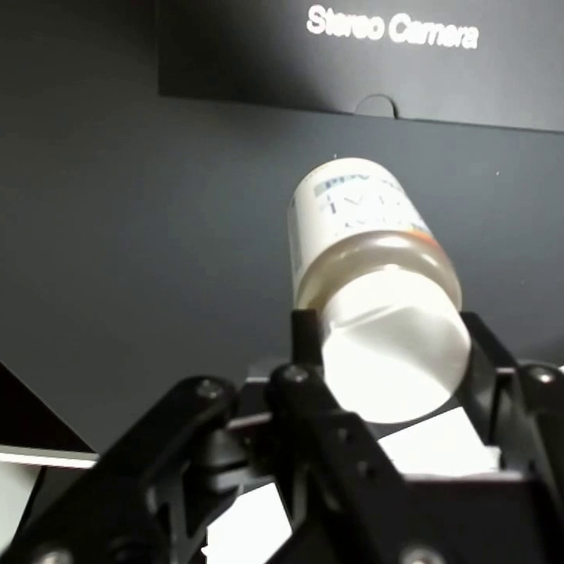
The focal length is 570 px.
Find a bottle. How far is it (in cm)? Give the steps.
Pixel: (373, 271)
Edge pixels: (317, 312), (448, 259)
Apparent size = sqrt((448 - 317)^2 + (312 - 259)^2) = 141 px
True size: about 4.2 cm
Distance from the camera = focal length * true size / apparent size = 570 * 4.2 / 141 = 17.0 cm
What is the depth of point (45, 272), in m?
0.416
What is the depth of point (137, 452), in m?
0.098
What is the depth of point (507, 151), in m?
0.387
